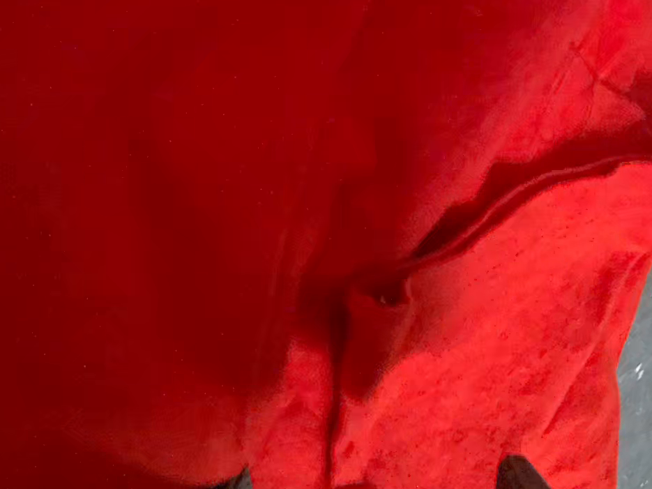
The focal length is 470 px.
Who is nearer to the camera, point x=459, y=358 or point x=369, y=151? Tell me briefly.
The nearer to the camera, of point x=459, y=358 and point x=369, y=151, is point x=369, y=151.
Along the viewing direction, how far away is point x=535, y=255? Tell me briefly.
Point x=535, y=255 is at a depth of 0.122 metres.
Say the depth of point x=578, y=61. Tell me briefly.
Along the camera's viewing axis, point x=578, y=61 is 0.115 metres out.
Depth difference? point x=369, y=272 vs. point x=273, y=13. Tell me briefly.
Point x=369, y=272 is more remote from the camera than point x=273, y=13 by 0.024 metres.
